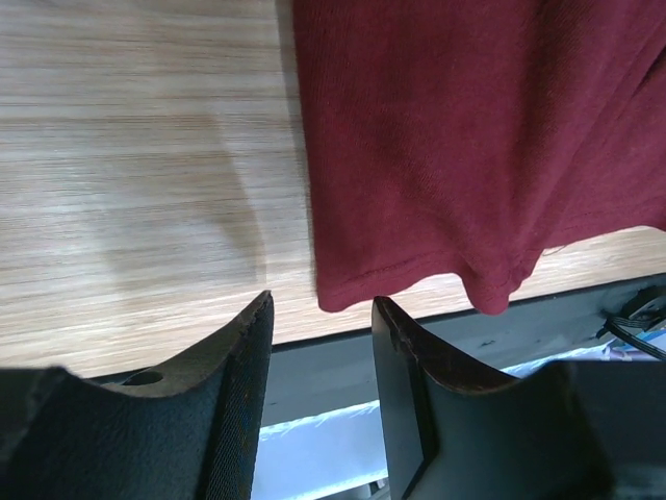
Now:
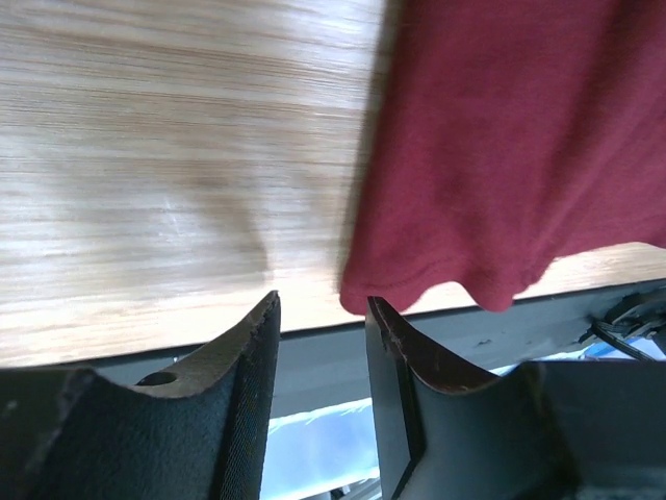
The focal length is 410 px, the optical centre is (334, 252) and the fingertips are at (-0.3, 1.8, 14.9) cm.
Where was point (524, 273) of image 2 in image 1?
[514, 270]
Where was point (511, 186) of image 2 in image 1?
[476, 185]
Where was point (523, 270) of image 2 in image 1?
[512, 268]
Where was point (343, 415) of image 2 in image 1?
[353, 417]
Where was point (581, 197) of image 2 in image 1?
[557, 186]
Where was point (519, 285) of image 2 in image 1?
[512, 284]
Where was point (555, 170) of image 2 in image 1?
[519, 161]
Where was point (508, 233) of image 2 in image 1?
[486, 234]
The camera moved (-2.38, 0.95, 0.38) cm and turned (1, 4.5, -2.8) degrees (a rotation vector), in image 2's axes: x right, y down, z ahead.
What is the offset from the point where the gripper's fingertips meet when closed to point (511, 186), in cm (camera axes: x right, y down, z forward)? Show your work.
In image 1: (476, 185)
Lens distortion: small
With the camera's turn undone = (476, 185) rotated by (-1, -4.5, 2.8) degrees = (443, 200)
Parallax in x = 443 - 511 = -68 px
Pixels from centre = 443 - 334 = 109 px
Depth = (focal length × move right - pixels from centre × move ahead) / parallax = (410 × (-2.38) - 109 × 0.38) / (-68) = (-975.8 - 41.42) / (-68) = -1017.22 / (-68) = 15.0 cm
Right of the camera = (x - centre x) × depth / focal length = (511 - 334) × 15.0 / 410 = 6.5 cm
Down from the camera = (y - centre y) × depth / focal length = (186 - 252) × 15.0 / 410 = -2.4 cm
From the fingertips = (right, down, depth) - fingertips = (6.5, -2.4, 15.0) - (-0.3, 1.8, 14.9) = (6.8, -4.2, 0.1) cm
Between the fingers? no
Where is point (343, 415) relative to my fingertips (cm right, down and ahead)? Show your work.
In image 1: (353, 417)
Lens distortion: small
With the camera's turn undone = (353, 417) rotated by (-1, -4.5, 2.8) degrees = (312, 425)
Parallax in x = 312 - 343 = -31 px
Pixels from centre = 312 - 334 = -22 px
Depth = (focal length × move right - pixels from centre × move ahead) / parallax = (410 × (-2.38) - (-22) × 0.38) / (-31) = (-975.8 - (-8.36)) / (-31) = -967.44 / (-31) = 31.2 cm
Right of the camera = (x - centre x) × depth / focal length = (343 - 334) × 31.2 / 410 = 0.7 cm
Down from the camera = (y - centre y) × depth / focal length = (415 - 252) × 31.2 / 410 = 12.4 cm
From the fingertips = (right, down, depth) - fingertips = (0.7, 12.4, 31.2) - (-0.3, 1.8, 14.9) = (1.0, 10.6, 16.3) cm
Between the fingers? no
